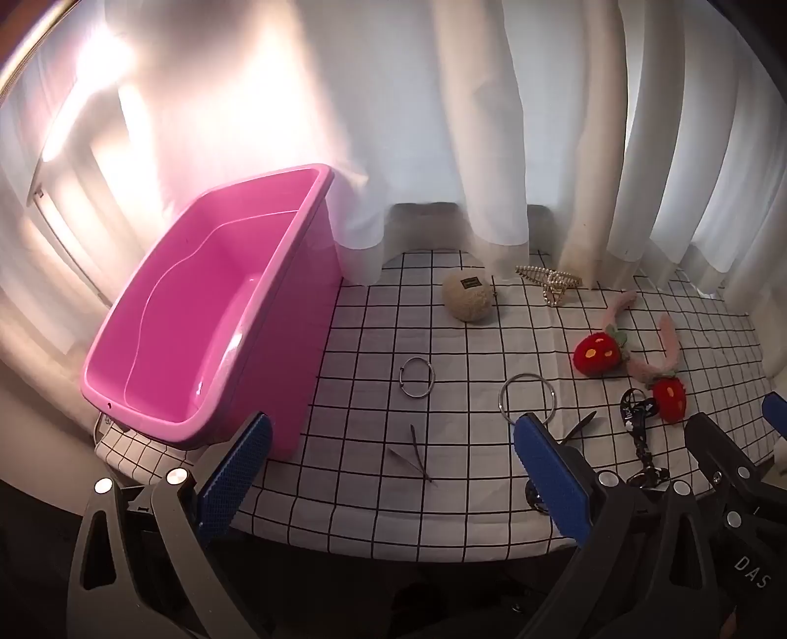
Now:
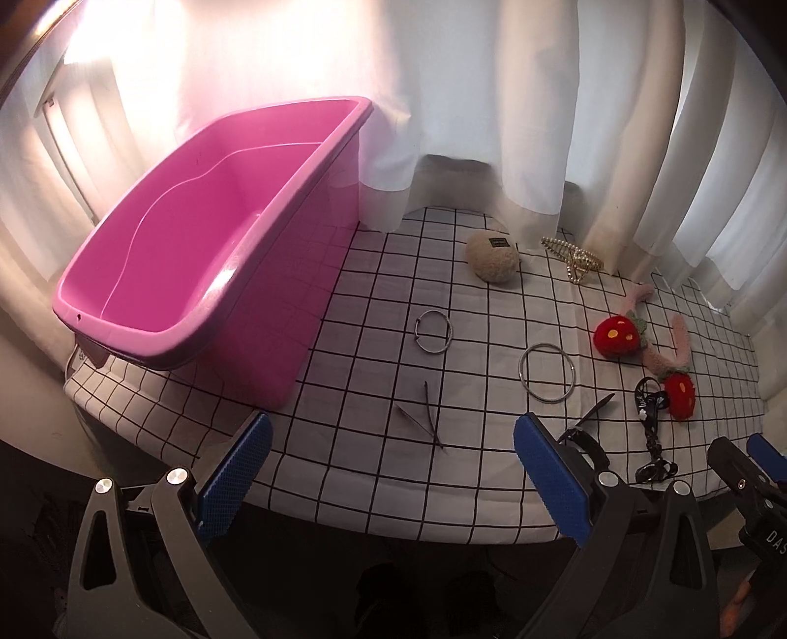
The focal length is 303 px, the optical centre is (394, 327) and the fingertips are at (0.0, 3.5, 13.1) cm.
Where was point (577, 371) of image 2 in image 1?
[558, 395]
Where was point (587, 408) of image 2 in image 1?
[570, 429]
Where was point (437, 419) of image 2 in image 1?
[425, 457]
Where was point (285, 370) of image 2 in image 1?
[290, 424]
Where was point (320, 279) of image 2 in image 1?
[312, 339]
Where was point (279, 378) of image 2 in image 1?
[285, 432]
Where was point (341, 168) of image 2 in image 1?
[316, 233]
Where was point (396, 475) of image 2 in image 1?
[393, 508]
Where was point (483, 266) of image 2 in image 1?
[458, 308]
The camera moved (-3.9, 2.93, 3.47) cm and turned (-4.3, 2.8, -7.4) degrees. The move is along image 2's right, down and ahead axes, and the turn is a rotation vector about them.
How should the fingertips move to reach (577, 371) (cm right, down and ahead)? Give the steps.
In image 1: (558, 395)
Lens distortion: too large to triangulate
Depth ≈ 29.6 cm
Right of the camera ≈ 20.7 cm
Down from the camera ≈ 5.0 cm
Offset = (right, down, depth) - fingertips = (20.7, 5.0, 29.6) - (0.0, 3.5, 13.1) = (20.7, 1.5, 16.5) cm
Between the fingers? no
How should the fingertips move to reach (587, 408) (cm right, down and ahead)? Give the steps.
In image 1: (570, 429)
Lens distortion: too large to triangulate
Depth ≈ 27.4 cm
Right of the camera ≈ 21.1 cm
Down from the camera ≈ 8.9 cm
Offset = (right, down, depth) - fingertips = (21.1, 8.9, 27.4) - (0.0, 3.5, 13.1) = (21.1, 5.4, 14.3) cm
Between the fingers? no
